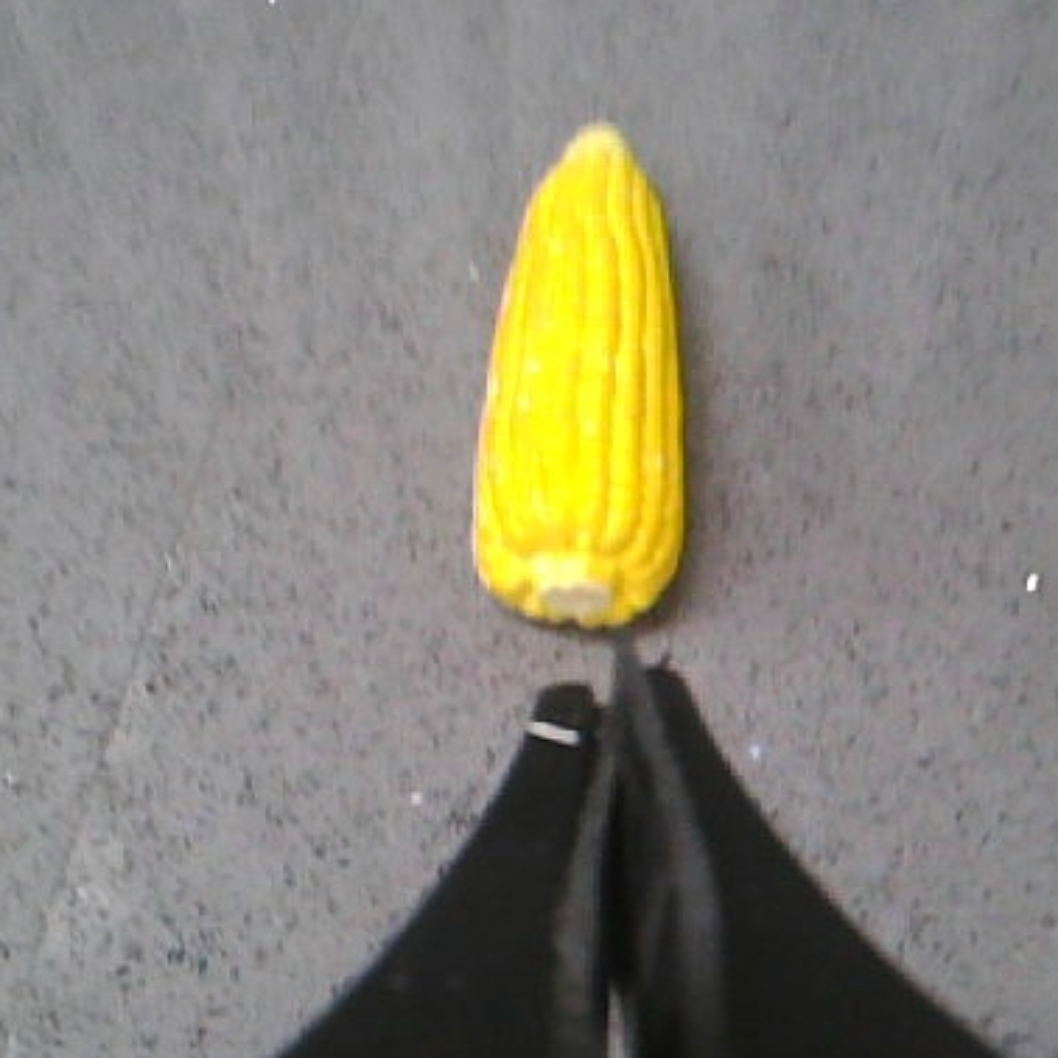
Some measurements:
gripper opening for the corn - 1.9 inches
depth at the corn - 12.8 inches
